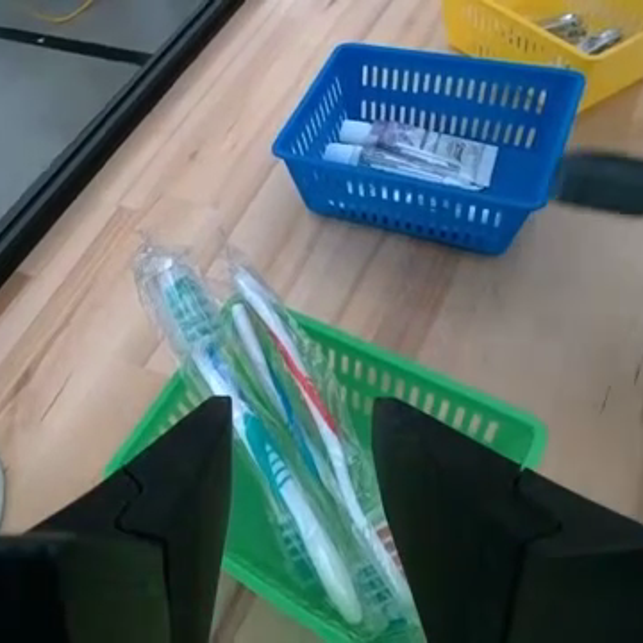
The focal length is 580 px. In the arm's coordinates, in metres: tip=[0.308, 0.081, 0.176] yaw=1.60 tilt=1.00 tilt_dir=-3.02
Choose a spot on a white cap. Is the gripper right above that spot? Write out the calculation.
White cap: pixel (352, 131)
Where the gripper would land: (337, 597)
Offset right in the picture ≈ 0.037 m
Offset up in the picture ≈ 0.291 m
Picture right, in the arm's axes = (cos(yaw), sin(yaw)) = (cos(1.60), sin(1.60)) = (-0.029, 1.000)
Picture up, in the arm's axes = (-sin(yaw), cos(yaw)) = (-1.000, -0.029)
Move = offset right * picture right + offset up * picture up = 0.037 * (-0.029, 1.000) + 0.291 * (-1.000, -0.029) = (-0.292, 0.029) m
New position = tip + move = (0.308, 0.081) + (-0.292, 0.029) = (0.016, 0.110) m
Length of the move = sqrt((-0.292)^2 + 0.029^2) = 0.293 m
Lined up (within 0.02 m)? 0.293 >= 0.02, so no
